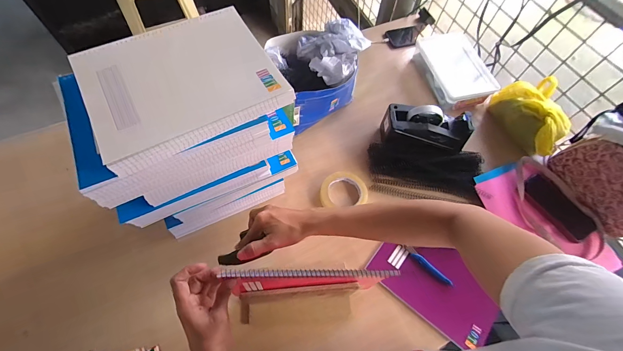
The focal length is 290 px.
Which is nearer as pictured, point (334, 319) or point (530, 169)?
point (334, 319)

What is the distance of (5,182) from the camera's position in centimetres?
68.3

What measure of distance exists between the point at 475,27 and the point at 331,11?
3.126 ft

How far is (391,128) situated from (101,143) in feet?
1.837

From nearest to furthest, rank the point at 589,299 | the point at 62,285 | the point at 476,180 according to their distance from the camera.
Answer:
the point at 589,299 < the point at 62,285 < the point at 476,180

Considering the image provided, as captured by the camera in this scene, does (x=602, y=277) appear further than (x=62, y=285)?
No

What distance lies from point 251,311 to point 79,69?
18.77 inches

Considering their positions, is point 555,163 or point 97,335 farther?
point 555,163

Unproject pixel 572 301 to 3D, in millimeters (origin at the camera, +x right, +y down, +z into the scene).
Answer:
(187, 90, 208)

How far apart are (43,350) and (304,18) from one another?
212.7cm

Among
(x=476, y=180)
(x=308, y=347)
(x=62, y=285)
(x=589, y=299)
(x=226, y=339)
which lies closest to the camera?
(x=589, y=299)

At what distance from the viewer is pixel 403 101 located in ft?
2.732

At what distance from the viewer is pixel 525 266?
0.826 ft

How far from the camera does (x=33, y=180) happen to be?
690 millimetres

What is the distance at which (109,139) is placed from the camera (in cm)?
35.3

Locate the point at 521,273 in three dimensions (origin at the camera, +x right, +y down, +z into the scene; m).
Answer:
(0.183, 0.085, 0.252)

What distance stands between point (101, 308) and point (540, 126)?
110.5 centimetres

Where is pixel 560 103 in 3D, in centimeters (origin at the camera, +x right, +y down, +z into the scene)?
(65.8, -19.0, 76.7)

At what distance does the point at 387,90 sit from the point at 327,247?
48.5 centimetres

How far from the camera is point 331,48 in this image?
26.82 inches

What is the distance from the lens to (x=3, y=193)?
671mm

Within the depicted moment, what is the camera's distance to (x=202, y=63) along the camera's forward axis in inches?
16.74

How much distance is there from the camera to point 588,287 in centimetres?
21.1
